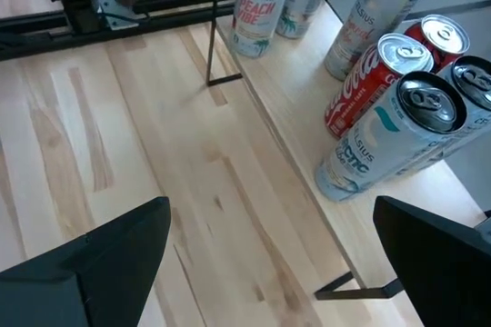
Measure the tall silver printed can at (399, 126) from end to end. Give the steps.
Actual size ≈ 15.5 cm
Edges: (318, 186), (453, 88)
Size in the image = √((453 - 318)² + (186 - 88)²) = 167 px
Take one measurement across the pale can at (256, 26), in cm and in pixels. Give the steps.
Actual size ≈ 5.1 cm
Edges: (232, 23), (274, 29)
Size in the image = √((274 - 232)² + (29 - 23)²) = 42 px
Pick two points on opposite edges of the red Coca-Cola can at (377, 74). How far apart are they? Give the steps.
Actual size ≈ 11.9 cm
Edges: (326, 113), (420, 43)
Size in the image = √((420 - 326)² + (113 - 43)²) = 117 px
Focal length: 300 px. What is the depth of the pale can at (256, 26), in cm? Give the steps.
Distance from the camera = focal length · actual size / size in the image = 300 · 5.1 / 42 = 36.4 cm
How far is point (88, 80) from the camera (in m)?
0.506
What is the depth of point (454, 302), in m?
0.073
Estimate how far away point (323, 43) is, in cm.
43.8
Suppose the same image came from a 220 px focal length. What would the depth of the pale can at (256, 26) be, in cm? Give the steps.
Distance from the camera = focal length · actual size / size in the image = 220 · 5.1 / 42 = 26.7 cm
